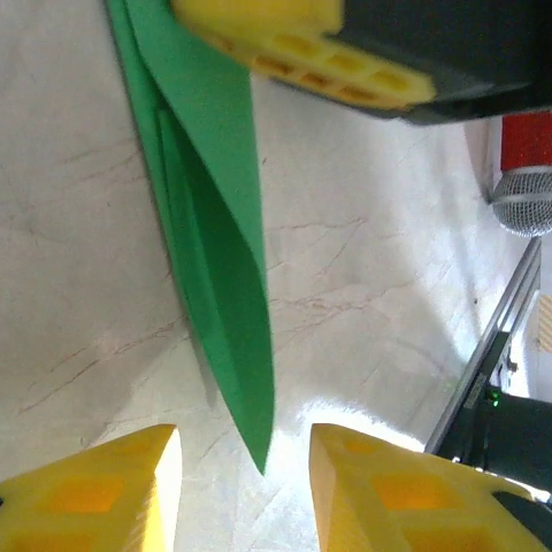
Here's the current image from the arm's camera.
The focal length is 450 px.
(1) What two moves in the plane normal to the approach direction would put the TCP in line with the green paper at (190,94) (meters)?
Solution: 0.012 to the left, then 0.065 up
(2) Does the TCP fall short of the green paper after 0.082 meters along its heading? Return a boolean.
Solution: false
